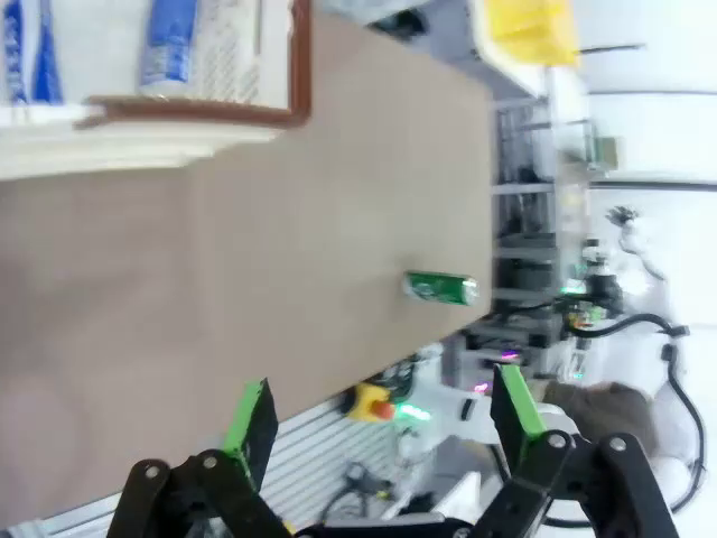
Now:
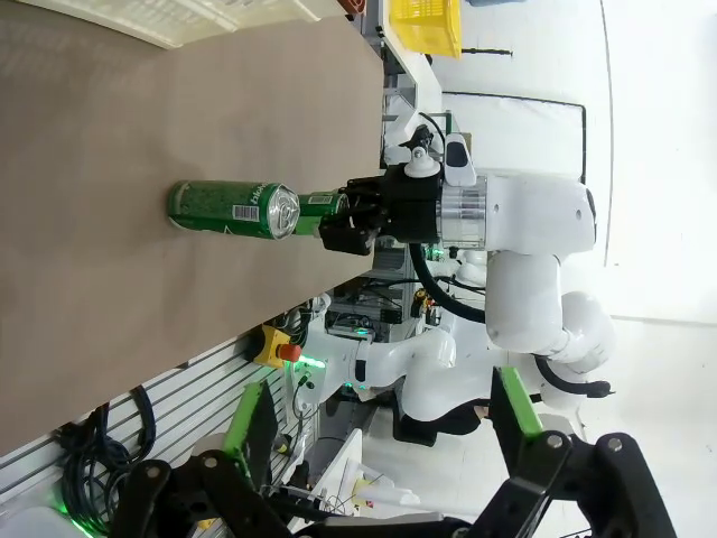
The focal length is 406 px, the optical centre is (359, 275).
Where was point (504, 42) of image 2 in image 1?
[638, 33]
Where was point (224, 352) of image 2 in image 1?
[315, 410]
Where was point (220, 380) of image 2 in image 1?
[309, 436]
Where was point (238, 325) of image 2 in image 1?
[300, 402]
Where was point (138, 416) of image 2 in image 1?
hidden
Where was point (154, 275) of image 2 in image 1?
[193, 372]
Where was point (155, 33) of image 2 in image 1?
[148, 159]
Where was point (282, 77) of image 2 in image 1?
[336, 145]
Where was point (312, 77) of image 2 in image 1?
[379, 133]
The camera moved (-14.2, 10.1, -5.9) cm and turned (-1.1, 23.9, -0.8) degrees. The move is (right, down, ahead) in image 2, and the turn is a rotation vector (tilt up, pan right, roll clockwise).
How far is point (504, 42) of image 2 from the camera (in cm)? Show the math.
Match in image 1: (638, 33)
Lens distortion: too large to triangulate
Estimated depth ≈ 374.2 cm
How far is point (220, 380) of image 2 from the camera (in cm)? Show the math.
Match in image 1: (309, 436)
Lens distortion: too large to triangulate
Estimated depth ≈ 72.1 cm
